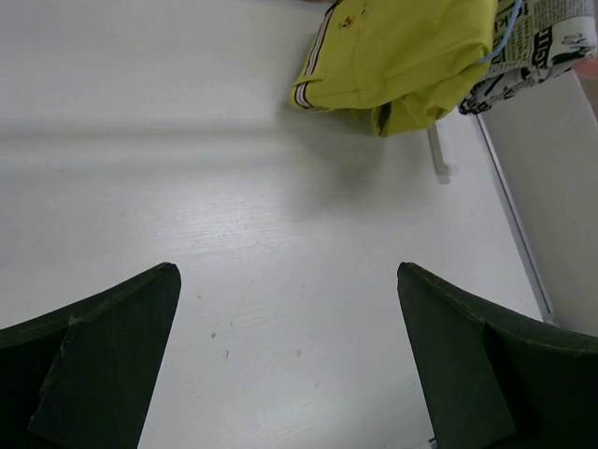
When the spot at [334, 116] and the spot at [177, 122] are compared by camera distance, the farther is the spot at [334, 116].
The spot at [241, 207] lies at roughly 481 millimetres from the camera.
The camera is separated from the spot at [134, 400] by 110 millimetres.
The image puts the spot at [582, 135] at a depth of 642 millimetres.
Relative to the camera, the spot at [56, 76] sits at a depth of 434 millimetres.
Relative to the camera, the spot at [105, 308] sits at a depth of 95 millimetres.
